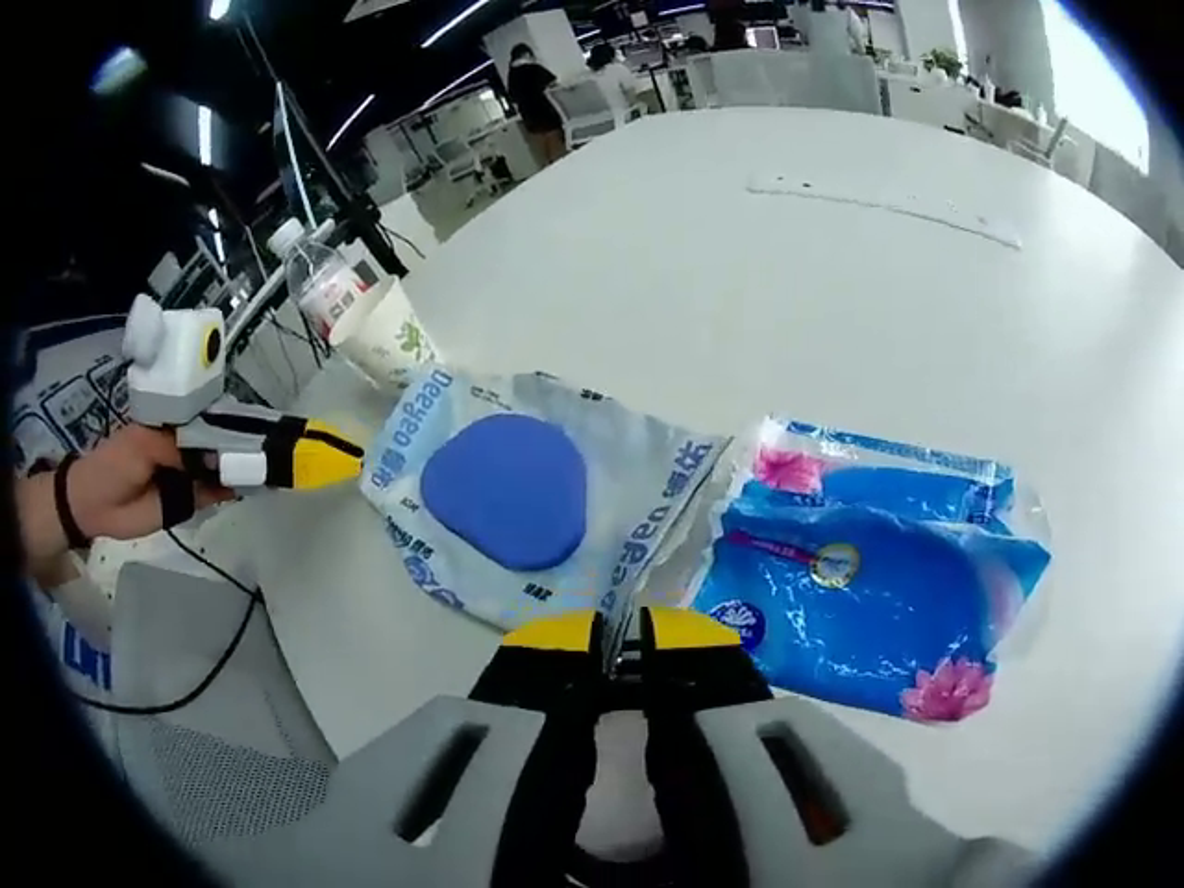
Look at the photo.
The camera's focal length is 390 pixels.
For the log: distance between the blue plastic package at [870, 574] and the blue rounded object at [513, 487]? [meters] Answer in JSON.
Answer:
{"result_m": 0.161}
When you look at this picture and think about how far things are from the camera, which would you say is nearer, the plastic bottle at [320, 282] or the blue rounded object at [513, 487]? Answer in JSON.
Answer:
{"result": "blue rounded object"}
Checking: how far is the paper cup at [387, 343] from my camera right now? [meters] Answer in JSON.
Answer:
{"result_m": 0.238}
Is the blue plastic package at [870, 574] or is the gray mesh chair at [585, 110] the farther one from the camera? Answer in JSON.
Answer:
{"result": "gray mesh chair"}
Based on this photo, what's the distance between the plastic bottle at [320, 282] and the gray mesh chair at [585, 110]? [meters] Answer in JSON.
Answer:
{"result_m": 2.858}
